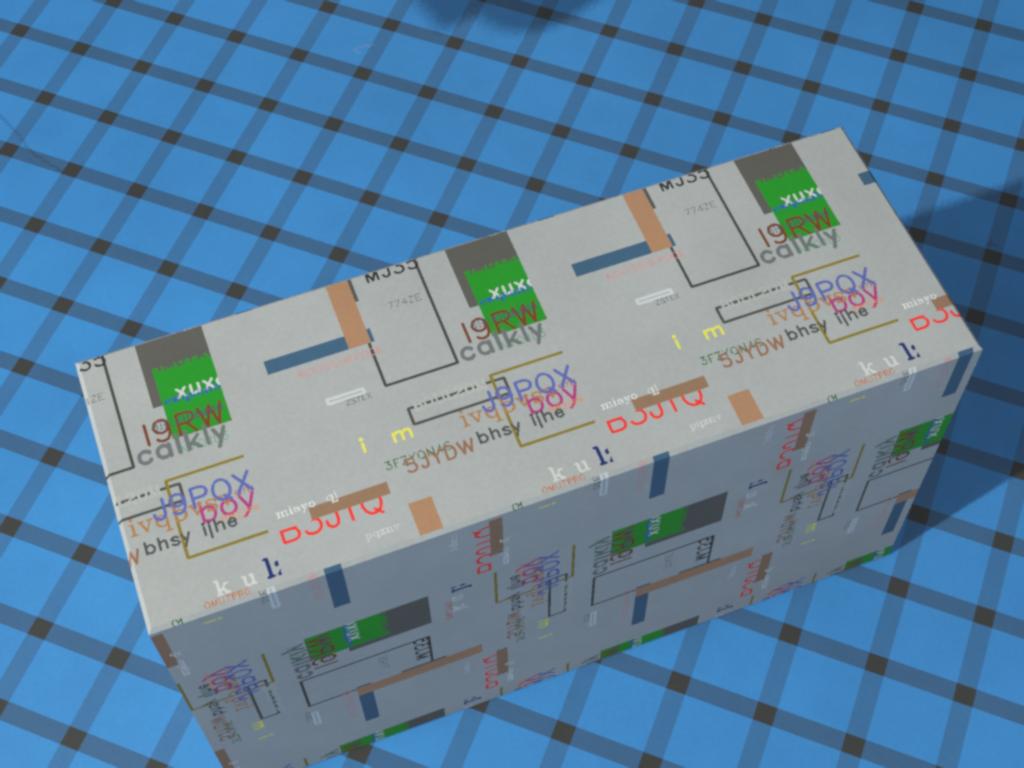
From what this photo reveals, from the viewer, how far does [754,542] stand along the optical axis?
0.338m

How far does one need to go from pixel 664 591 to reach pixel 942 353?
8.4 centimetres

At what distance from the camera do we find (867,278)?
306 mm

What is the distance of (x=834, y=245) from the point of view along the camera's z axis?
1.017 feet

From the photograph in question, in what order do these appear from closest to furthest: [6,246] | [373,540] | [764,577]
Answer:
[373,540]
[764,577]
[6,246]

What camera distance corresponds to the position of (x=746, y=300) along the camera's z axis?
303mm

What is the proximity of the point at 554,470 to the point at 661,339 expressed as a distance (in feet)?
0.115

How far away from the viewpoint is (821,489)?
32.7 cm

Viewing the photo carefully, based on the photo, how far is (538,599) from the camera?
12.62 inches

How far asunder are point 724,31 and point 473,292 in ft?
0.648

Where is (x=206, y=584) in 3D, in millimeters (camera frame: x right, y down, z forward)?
(-54, 35, 274)

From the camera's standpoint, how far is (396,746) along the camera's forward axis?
1.165 feet

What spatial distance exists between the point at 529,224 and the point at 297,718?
11.4cm

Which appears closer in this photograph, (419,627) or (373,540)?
(373,540)

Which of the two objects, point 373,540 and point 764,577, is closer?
point 373,540

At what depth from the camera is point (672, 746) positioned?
13.95 inches

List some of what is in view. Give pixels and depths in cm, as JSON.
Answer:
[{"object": "box", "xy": [526, 449], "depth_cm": 28.7}]

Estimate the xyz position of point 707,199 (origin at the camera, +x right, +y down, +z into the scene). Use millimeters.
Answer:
(40, -37, 316)
